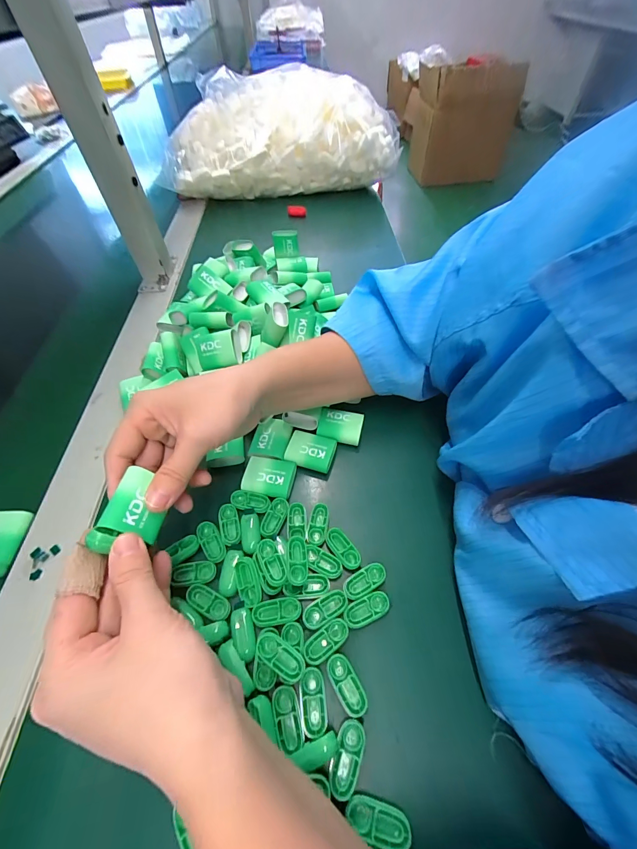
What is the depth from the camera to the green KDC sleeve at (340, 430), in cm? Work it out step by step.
Edge pixels: (318, 422), (362, 430)
True size parallel to the image plane ≈ 4.4 cm
Size in pixels = sqrt((362 - 318)^2 + (430 - 422)^2) = 45 px
Focal length ≈ 330 px
Depth = focal length * true size / size in pixels = 330 * 4.4 / 45 = 32.3 cm
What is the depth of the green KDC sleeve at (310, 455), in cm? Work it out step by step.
Edge pixels: (287, 445), (333, 459)
True size parallel to the image plane ≈ 4.5 cm
Size in pixels = sqrt((333 - 287)^2 + (459 - 445)^2) = 48 px
Depth = focal length * true size / size in pixels = 330 * 4.5 / 48 = 30.9 cm
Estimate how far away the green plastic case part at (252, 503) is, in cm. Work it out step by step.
Edge pixels: (229, 499), (269, 506)
True size parallel to the image plane ≈ 3.5 cm
Size in pixels = sqrt((269 - 229)^2 + (506 - 499)^2) = 41 px
Depth = focal length * true size / size in pixels = 330 * 3.5 / 41 = 28.2 cm
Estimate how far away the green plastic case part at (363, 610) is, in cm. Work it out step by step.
Edge pixels: (345, 621), (389, 600)
True size parallel to the image plane ≈ 3.6 cm
Size in pixels = sqrt((389 - 345)^2 + (621 - 600)^2) = 49 px
Depth = focal length * true size / size in pixels = 330 * 3.6 / 49 = 24.2 cm
